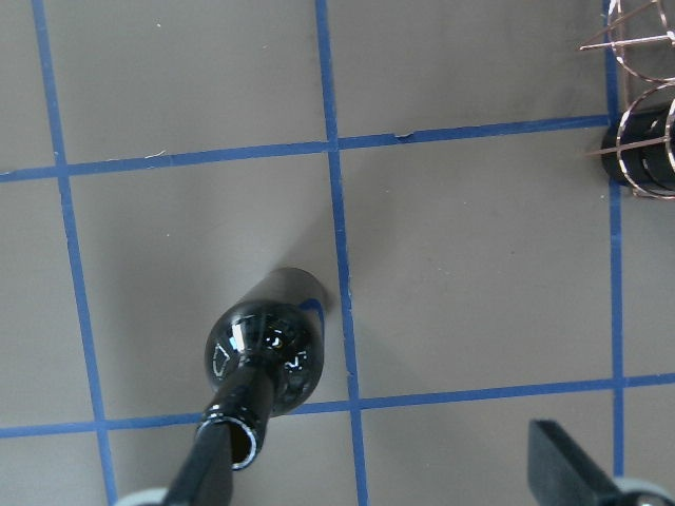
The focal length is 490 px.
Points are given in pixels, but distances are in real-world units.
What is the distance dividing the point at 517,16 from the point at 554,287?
0.238 m

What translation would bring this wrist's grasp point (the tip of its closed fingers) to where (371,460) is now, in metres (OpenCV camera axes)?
(0.016, 0.139, 0.301)

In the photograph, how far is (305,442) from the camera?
459 mm

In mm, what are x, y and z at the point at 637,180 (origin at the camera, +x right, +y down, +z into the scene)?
(227, -54, 375)

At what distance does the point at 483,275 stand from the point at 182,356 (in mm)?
284

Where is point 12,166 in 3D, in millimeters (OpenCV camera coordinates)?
(-294, -74, 429)

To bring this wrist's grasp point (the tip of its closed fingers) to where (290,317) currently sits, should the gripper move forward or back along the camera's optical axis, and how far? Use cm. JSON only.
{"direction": "forward", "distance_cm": 12.0}

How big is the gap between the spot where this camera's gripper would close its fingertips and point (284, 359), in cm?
11.3

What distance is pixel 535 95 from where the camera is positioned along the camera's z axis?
1.378 feet

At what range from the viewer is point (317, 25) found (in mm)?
414

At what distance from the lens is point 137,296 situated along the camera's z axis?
0.443 m

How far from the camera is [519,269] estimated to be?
1.438ft

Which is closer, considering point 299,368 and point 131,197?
point 299,368

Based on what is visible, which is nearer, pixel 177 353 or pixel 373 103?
pixel 373 103

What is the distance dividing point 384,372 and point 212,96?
11.43 inches

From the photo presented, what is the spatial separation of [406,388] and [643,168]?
0.268 meters

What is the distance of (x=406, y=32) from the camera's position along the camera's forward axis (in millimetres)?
414

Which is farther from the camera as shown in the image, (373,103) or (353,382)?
(353,382)

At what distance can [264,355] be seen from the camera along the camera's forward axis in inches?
10.21

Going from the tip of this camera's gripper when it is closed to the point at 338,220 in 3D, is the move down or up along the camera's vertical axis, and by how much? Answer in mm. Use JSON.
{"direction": "up", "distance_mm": 86}

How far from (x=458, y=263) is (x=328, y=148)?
154mm

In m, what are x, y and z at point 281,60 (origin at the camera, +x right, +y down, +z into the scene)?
(-0.054, -0.162, 0.417)

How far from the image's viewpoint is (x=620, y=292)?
0.440 metres

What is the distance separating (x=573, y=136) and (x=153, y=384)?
1.441 ft

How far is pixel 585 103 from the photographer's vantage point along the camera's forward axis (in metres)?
0.421
